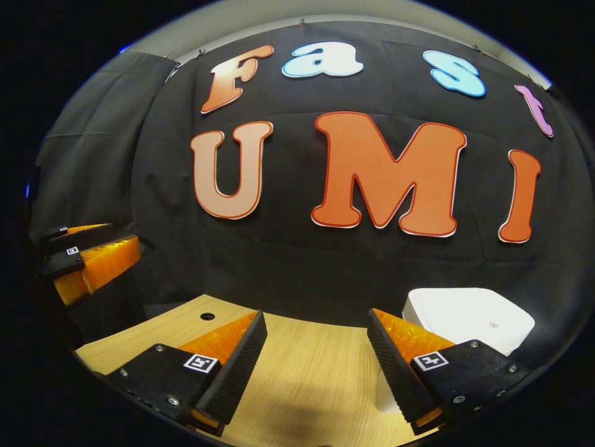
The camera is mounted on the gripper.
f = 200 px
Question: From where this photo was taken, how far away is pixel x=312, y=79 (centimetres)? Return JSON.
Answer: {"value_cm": 36.6}

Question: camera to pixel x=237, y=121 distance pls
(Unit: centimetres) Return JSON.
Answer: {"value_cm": 44.7}

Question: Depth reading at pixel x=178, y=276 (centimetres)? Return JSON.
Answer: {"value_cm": 60.4}

